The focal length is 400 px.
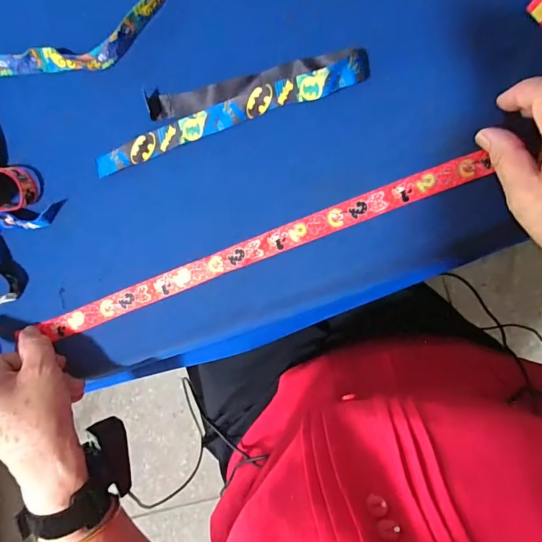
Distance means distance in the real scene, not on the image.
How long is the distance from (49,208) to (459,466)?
368 millimetres

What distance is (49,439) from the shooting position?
11.85 inches

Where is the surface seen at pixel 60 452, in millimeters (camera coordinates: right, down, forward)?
(-159, 137, 304)

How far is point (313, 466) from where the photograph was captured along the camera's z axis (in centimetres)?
25.2

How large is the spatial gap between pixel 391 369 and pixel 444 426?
0.505 ft

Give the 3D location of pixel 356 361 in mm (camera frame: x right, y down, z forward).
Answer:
(88, 93, 414)

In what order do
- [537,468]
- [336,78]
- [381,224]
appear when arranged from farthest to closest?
[381,224] > [336,78] > [537,468]

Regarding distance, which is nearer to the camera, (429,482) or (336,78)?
(429,482)

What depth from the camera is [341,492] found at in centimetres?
23.0

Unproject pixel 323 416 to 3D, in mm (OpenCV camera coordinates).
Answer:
(38, 106, 294)

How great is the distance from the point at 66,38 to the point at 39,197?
0.475 feet

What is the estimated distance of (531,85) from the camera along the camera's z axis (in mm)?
268

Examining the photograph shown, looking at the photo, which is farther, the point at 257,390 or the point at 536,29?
the point at 257,390

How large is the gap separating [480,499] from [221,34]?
0.41 m

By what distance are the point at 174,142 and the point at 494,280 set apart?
0.96 m

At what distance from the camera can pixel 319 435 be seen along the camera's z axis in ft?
0.91

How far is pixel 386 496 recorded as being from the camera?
0.759 ft

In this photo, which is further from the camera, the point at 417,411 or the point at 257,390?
the point at 257,390

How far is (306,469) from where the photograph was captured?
25.2cm

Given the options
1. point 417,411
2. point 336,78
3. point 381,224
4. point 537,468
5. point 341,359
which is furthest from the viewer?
point 341,359

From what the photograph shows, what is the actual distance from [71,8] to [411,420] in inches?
17.40

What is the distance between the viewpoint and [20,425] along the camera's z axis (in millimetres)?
299

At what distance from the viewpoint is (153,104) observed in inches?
13.52
